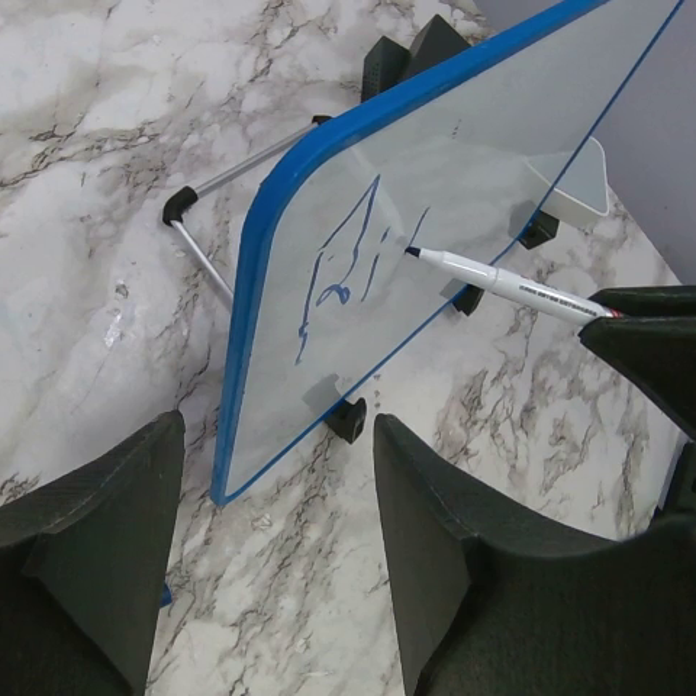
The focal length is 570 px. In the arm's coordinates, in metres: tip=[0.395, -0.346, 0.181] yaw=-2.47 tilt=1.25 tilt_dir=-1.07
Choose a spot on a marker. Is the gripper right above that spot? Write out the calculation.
Marker: at (577, 311)
Spot straight below the gripper: (139, 485)
Offset right in the image ≈ 0.118 m
Offset up in the image ≈ 0.053 m
Image right, in the arm's axes = (cos(yaw), sin(yaw)) = (cos(-2.47), sin(-2.47)) = (-0.783, -0.622)
Image up, in the arm's axes = (-sin(yaw), cos(yaw)) = (0.622, -0.783)
Move = offset right × image right + offset up × image up = 0.118 × (-0.783, -0.622) + 0.053 × (0.622, -0.783) = (-0.059, -0.115) m
Target = tip + move = (0.395, -0.346) + (-0.059, -0.115) = (0.336, -0.461) m
Length of the move = √((-0.059)² + (-0.115)²) = 0.129 m
Lined up (within 0.02 m)? 0.129 ≥ 0.02, so no
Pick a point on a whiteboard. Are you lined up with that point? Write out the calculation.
Whiteboard: at (422, 166)
Spot straight below the gripper: (139, 485)
Offset right in the image ≈ 0.031 m
Offset up in the image ≈ 0.075 m
Image right, in the arm's axes = (cos(yaw), sin(yaw)) = (cos(-2.47), sin(-2.47)) = (-0.783, -0.622)
Image up, in the arm's axes = (-sin(yaw), cos(yaw)) = (0.622, -0.783)
Move = offset right × image right + offset up × image up = 0.031 × (-0.783, -0.622) + 0.075 × (0.622, -0.783) = (0.022, -0.078) m
Target = tip + move = (0.395, -0.346) + (0.022, -0.078) = (0.417, -0.424) m
Length of the move = √(0.022² + (-0.078)²) = 0.081 m
Lined up (within 0.02 m)? 0.081 ≥ 0.02, so no
